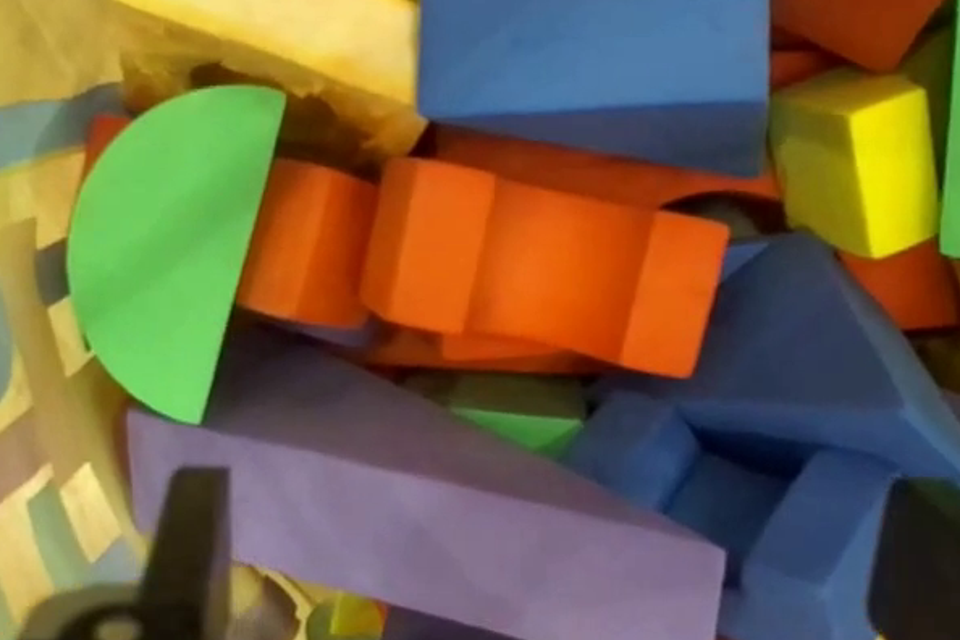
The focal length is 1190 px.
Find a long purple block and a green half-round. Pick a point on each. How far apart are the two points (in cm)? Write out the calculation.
Long purple block: pixel (437, 534), depth ≈ 28.5 cm
Green half-round: pixel (170, 249), depth ≈ 27.2 cm
Difference in the image plane ≈ 9.1 cm
Depth difference = 28.5 − 27.2 = 1.3 cm
Distance = √(difference in the image plane² + depth difference²) = √(9.1² + 1.3²) = 9.2 cm
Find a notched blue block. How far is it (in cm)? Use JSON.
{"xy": [816, 555], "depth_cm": 25.6}
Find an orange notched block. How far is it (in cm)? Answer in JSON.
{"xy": [550, 265], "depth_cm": 27.8}
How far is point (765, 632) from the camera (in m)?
0.27
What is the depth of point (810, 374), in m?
0.27
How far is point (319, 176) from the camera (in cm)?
27.6
